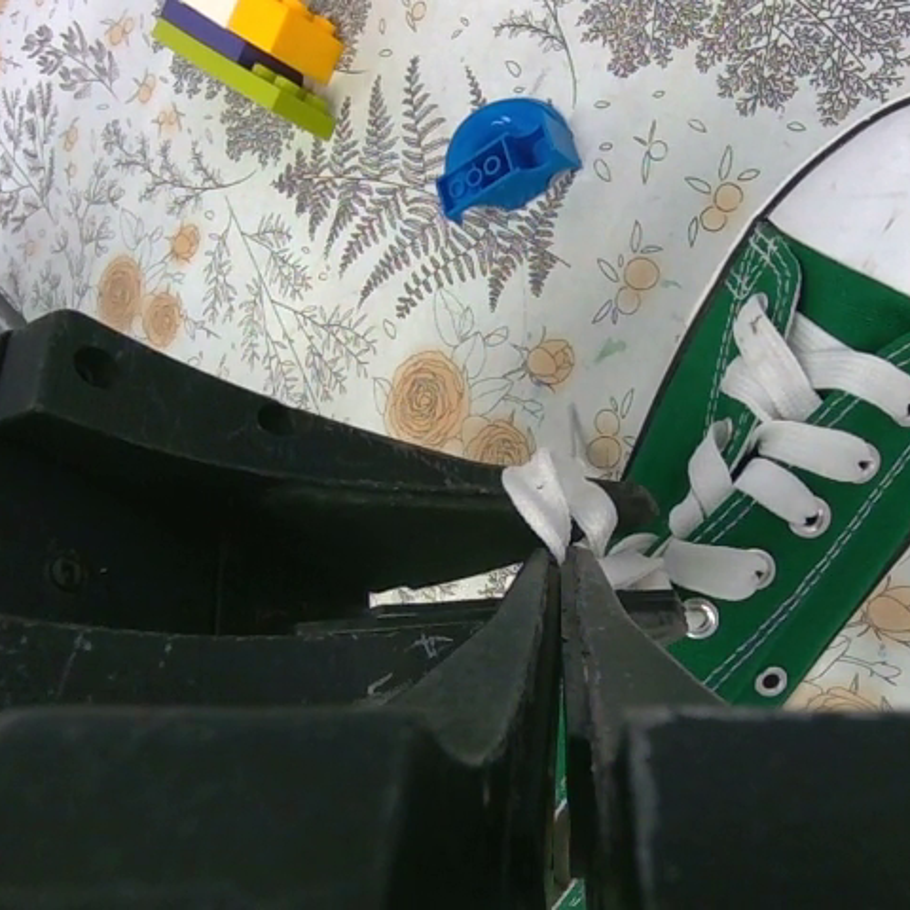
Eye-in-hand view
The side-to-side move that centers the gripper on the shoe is 2.7 inches to the right.
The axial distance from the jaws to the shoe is 2.2 inches.
